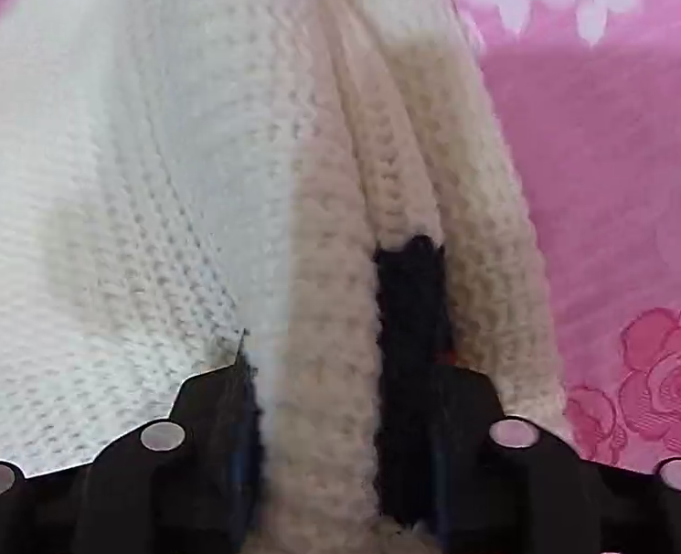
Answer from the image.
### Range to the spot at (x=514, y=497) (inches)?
2.9

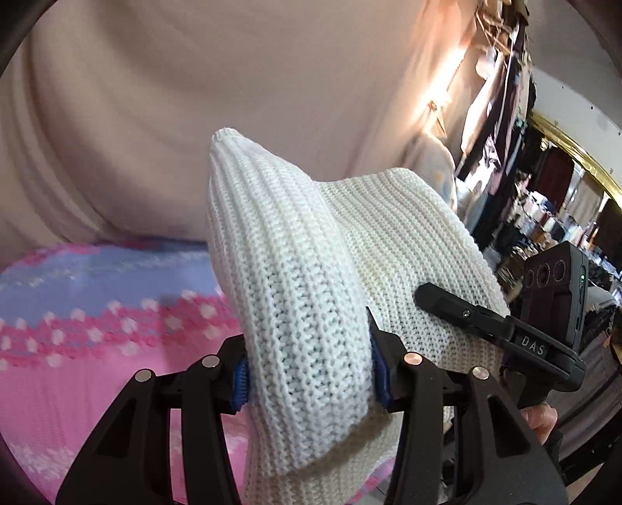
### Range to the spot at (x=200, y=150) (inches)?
17.5

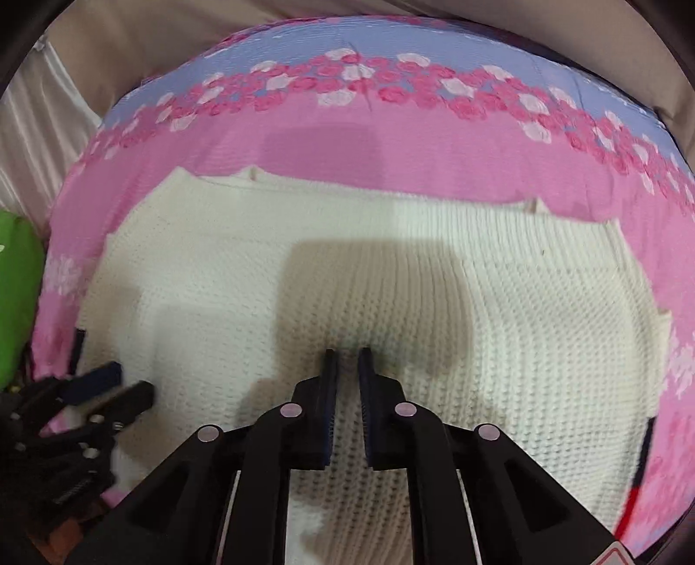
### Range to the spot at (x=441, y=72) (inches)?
8.2

